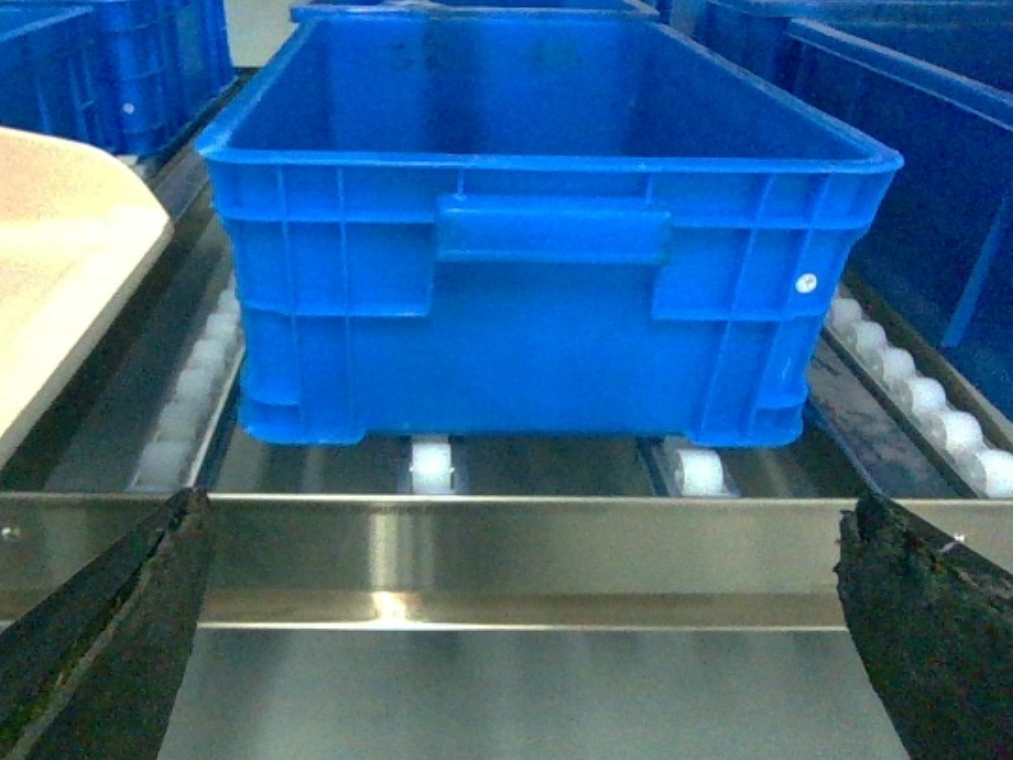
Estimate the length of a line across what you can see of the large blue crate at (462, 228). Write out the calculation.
True span ~ 30.2 cm
Opposite edges: (227, 227), (861, 232)
Span in the image = sqrt((861 - 227)**2 + (232 - 227)**2) = 634 px
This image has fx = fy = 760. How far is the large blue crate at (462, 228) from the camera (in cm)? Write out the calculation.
Depth = focal length * true span / span in the image = 760 * 30.2 / 634 = 36.2 cm
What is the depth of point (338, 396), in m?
0.403
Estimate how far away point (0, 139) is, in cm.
27.9
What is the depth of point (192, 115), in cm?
94.8
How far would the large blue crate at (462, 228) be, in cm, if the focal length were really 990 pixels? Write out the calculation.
Depth = focal length * true span / span in the image = 990 * 30.2 / 634 = 47.2 cm
